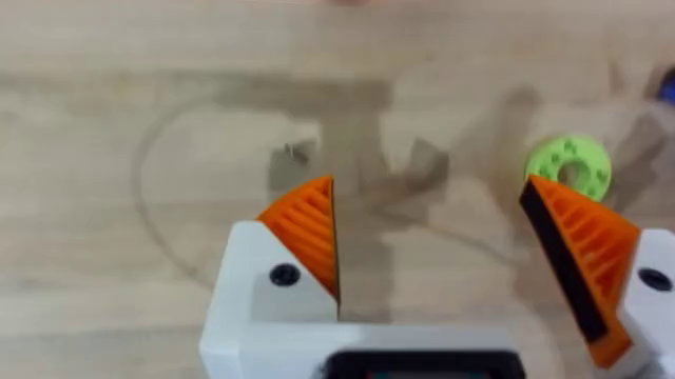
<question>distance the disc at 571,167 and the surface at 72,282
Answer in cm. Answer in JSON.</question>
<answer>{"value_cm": 52.7}</answer>
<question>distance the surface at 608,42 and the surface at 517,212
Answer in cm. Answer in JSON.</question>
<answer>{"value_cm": 21.6}</answer>
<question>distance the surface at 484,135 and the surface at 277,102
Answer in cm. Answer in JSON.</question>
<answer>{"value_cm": 22.5}</answer>
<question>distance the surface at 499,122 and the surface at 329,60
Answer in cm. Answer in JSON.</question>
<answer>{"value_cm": 19.6}</answer>
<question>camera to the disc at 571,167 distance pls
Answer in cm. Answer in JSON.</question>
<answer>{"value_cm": 41.1}</answer>
